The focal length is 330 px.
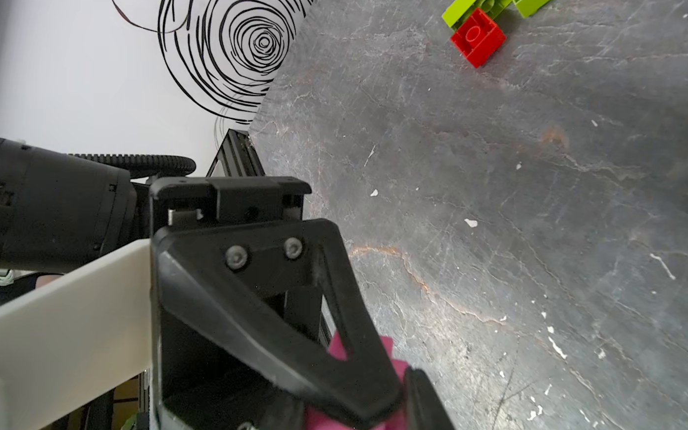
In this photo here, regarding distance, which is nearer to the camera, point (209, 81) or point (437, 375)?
point (437, 375)

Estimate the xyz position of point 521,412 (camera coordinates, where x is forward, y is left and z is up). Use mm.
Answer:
(221, -117, -120)

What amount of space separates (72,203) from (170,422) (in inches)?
4.21

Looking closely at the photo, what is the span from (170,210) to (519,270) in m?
0.224

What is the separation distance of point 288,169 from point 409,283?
273 mm

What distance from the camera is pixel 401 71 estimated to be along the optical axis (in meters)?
0.364

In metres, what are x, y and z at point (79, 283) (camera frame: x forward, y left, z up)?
(0.109, 0.084, -0.020)

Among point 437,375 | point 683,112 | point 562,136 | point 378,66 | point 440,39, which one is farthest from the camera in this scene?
point 378,66

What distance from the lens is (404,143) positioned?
13.38 inches

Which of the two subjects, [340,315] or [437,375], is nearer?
[340,315]

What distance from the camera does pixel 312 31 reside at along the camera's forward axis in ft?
1.744

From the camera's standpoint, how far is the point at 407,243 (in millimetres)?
314

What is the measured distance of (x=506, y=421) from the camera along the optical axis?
22.6 centimetres

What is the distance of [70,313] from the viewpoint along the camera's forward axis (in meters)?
0.108

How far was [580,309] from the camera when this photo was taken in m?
0.206

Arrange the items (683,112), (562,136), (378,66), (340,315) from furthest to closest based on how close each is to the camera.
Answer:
1. (378,66)
2. (562,136)
3. (683,112)
4. (340,315)

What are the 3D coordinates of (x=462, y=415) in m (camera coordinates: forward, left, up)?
(0.248, -0.088, -0.137)

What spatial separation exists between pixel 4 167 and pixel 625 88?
0.339 m

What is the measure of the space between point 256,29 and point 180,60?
0.480 feet

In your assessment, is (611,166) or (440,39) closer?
(611,166)

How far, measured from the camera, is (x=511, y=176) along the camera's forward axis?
25.2 centimetres

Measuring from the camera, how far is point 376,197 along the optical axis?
355mm

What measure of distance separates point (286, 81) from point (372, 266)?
371 mm
